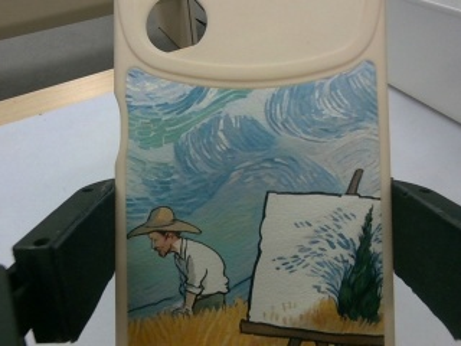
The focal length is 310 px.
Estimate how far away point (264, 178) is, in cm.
7.9
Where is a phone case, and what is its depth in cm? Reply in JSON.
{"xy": [255, 251], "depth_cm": 7.8}
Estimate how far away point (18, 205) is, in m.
0.267
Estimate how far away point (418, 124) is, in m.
0.315
